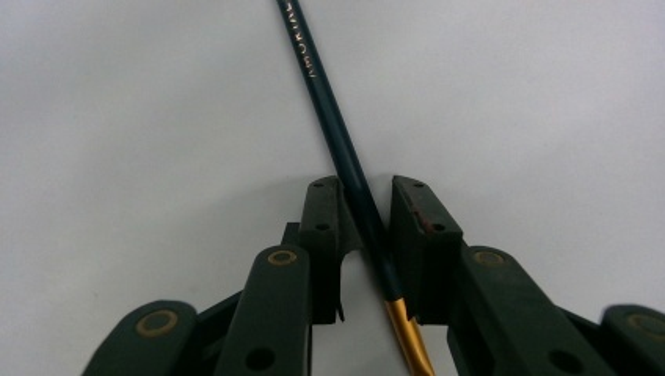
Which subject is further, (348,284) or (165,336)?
(348,284)

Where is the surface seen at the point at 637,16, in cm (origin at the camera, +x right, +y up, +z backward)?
(8.9, 5.0, -9.9)

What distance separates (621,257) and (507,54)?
0.260ft

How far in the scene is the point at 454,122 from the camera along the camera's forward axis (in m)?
0.104

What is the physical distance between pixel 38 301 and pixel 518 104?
167 mm

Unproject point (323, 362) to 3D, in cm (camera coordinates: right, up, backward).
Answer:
(-0.3, -6.1, -11.9)

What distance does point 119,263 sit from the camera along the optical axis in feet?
0.362

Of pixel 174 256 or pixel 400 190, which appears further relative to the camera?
pixel 174 256

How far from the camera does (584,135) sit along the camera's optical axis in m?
0.106

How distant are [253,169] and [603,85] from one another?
110mm

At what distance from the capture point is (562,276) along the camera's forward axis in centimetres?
11.5

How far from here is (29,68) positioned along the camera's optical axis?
3.88 inches

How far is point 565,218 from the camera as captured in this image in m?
0.111

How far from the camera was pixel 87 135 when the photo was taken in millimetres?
103

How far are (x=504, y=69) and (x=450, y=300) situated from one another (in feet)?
0.233

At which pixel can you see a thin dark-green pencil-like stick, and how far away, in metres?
(345, 157), 0.104 metres

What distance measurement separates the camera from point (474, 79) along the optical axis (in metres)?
0.102
